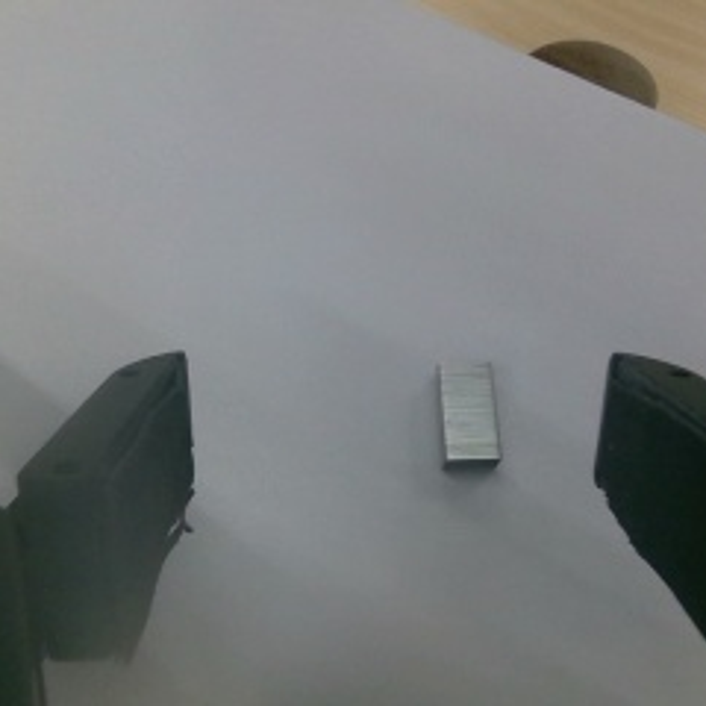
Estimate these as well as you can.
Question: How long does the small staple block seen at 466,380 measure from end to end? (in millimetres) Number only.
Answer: 24

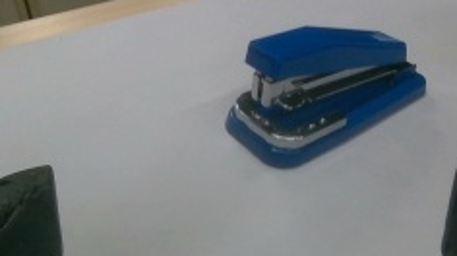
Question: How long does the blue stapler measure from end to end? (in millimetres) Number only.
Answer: 111

